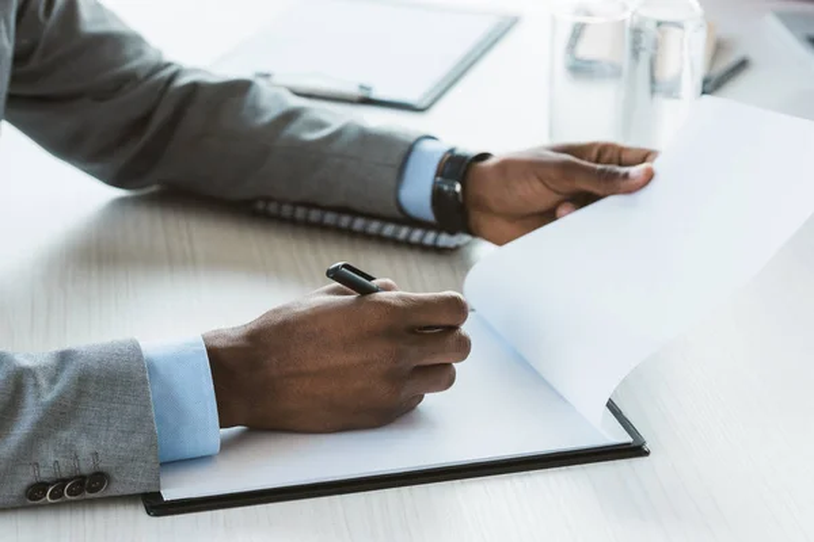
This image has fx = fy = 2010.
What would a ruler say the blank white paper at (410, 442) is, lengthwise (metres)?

0.28 metres

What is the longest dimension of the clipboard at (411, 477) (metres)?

0.30 metres

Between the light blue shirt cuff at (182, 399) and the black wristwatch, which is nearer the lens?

the light blue shirt cuff

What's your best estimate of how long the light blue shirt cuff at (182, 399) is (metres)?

0.07 metres

